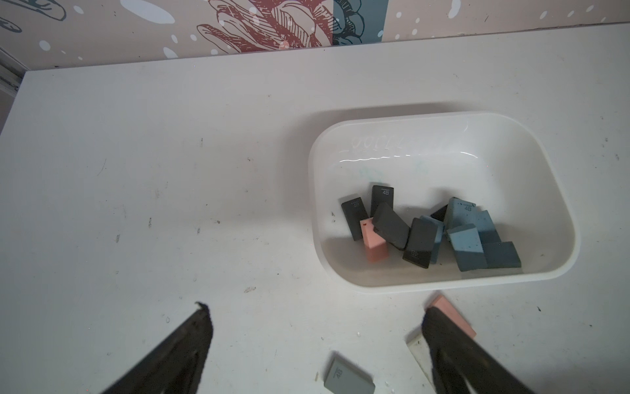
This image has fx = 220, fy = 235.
Keeping the blue eraser @ (464,240) where it is, which way must the black eraser @ (353,207) be moved to reach it, right or left?
Answer:
right
What displacement of the black eraser @ (353,207), in camera-frame left/right, up/down and forward/back, would make it coincide with the pink eraser @ (375,242)? In cm, please.
Answer:
2.0 cm to the right, 3.5 cm down, 2.2 cm back
